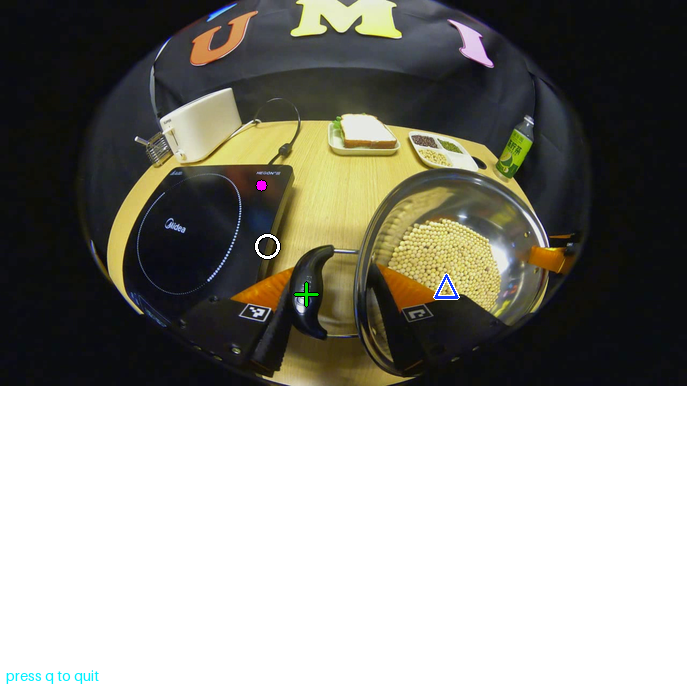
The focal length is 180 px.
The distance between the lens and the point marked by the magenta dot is 19.0 cm.
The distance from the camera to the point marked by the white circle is 14.0 cm.
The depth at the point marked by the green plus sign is 9.4 cm.
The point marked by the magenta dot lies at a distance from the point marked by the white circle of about 8.8 cm.
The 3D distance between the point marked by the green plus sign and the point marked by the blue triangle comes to 15.4 cm.
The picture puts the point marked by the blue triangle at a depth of 14.0 cm.
